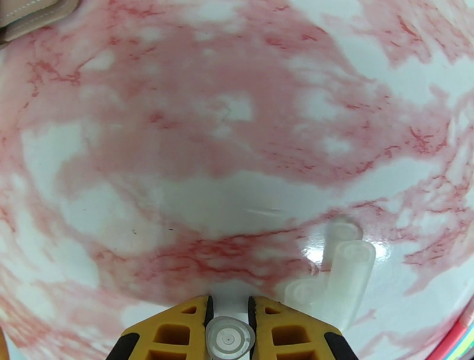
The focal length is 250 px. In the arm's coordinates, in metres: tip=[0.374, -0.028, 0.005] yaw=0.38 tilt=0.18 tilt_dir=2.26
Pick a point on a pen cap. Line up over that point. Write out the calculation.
Pen cap: at (354, 256)
Going straight down, the gripper lands at: (238, 305)
Gap right in the image ≈ 0.043 m
Gap up in the image ≈ 0.023 m
Image right, in the arm's axes = (cos(yaw), sin(yaw)) = (cos(0.38), sin(0.38)) = (0.929, 0.371)
Image up, in the arm's axes = (-sin(yaw), cos(yaw)) = (-0.371, 0.929)
Move = gap right × image right + gap up × image up = 0.043 × (0.929, 0.371) + 0.023 × (-0.371, 0.929) = (0.031, 0.037) m
New position = tip + move = (0.374, -0.028) + (0.031, 0.037) = (0.405, 0.009) m
Distance to move = √(0.031² + 0.037²) = 0.048 m
Lined up already (within 0.02 m)? 0.048 ≥ 0.02, so no
